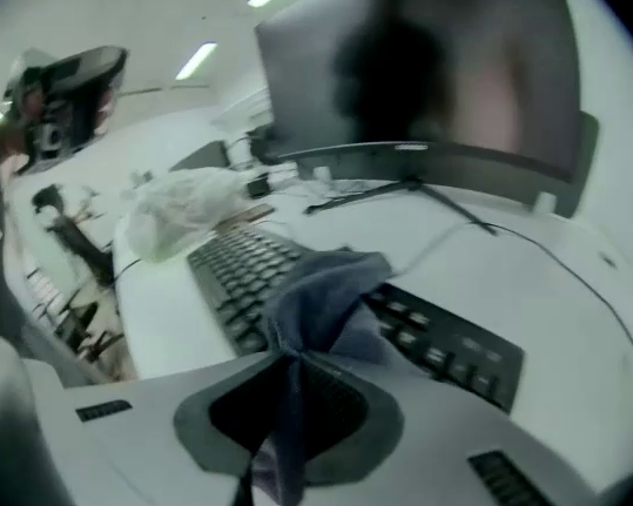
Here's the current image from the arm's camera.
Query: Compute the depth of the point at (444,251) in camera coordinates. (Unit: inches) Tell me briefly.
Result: That's 8.1 inches.
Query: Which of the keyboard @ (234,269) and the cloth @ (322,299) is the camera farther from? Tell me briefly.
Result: The keyboard, it's more distant.
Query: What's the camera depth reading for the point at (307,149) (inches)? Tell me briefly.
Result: Approximately 14.5 inches.
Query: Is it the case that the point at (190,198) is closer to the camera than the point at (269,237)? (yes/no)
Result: no
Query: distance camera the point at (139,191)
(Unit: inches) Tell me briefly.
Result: It's 10.9 inches away.
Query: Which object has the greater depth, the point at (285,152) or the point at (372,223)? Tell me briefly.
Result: That would be the point at (285,152).
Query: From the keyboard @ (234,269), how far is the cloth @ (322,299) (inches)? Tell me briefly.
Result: I'd say 5.2 inches.
